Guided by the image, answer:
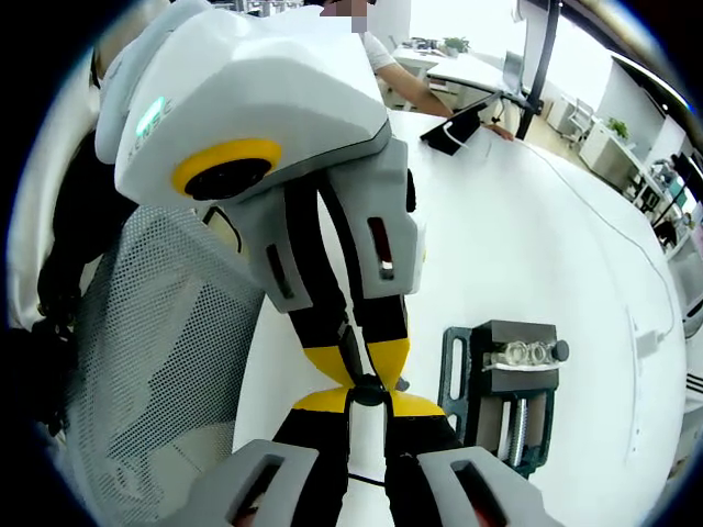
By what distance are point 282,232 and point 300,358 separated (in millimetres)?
143

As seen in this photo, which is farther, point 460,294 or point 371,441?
point 460,294

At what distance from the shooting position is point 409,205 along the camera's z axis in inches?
3.45

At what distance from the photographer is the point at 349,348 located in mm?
122

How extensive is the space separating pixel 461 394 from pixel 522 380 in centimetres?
5.7

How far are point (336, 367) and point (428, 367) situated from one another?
0.111m

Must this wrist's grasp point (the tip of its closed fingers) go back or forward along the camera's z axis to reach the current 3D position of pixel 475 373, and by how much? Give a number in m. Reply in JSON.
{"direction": "forward", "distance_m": 0.049}

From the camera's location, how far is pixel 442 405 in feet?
0.567

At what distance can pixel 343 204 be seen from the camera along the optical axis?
88 millimetres

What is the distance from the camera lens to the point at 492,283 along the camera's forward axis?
0.233m

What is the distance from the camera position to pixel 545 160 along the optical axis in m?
0.382

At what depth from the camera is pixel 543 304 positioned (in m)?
0.218

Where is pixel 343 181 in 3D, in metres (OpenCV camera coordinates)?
(-0.007, -0.036, 0.083)

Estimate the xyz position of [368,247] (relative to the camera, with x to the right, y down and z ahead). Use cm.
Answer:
(0.3, -1.2, 9.3)

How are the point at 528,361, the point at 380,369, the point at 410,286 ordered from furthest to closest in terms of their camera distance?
the point at 528,361, the point at 380,369, the point at 410,286

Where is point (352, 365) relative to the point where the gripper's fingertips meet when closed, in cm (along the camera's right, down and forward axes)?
(-0.9, -1.3, -0.3)

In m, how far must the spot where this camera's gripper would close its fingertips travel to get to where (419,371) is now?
0.086

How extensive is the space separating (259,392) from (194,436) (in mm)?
105

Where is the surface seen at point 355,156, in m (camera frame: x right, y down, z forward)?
(-0.002, -0.041, 0.072)

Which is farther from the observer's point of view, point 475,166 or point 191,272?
point 475,166

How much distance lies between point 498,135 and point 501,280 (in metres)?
0.428

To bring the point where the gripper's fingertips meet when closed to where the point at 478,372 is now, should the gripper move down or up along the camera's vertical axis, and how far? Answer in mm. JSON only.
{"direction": "down", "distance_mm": 21}

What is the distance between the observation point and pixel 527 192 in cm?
31.3

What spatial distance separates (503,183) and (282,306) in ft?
1.278

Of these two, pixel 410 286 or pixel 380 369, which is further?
pixel 380 369

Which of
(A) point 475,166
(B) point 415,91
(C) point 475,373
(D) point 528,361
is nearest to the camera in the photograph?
(D) point 528,361

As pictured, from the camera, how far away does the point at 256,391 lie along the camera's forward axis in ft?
0.606
